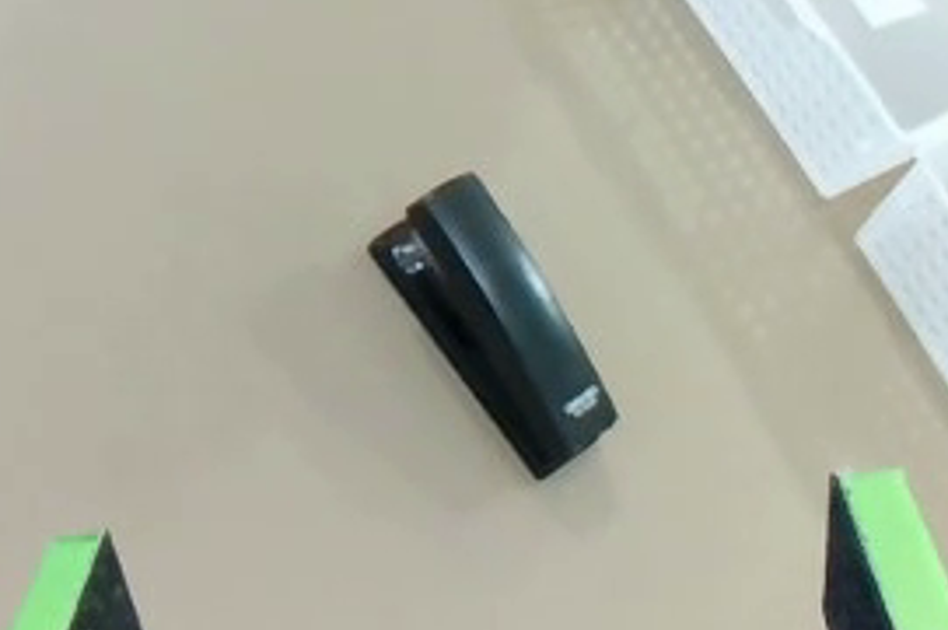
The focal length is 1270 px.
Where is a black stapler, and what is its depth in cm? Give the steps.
Pixel: (460, 264)
Edges: (415, 203), (590, 443)
Apparent size = √((590 − 415)² + (443 − 203)²) = 297 px
True size ≈ 11.2 cm
Depth = focal length × true size / apparent size = 1270 × 11.2 / 297 = 47.9 cm
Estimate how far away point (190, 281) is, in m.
0.493
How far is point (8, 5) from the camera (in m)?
0.536
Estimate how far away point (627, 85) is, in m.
0.602
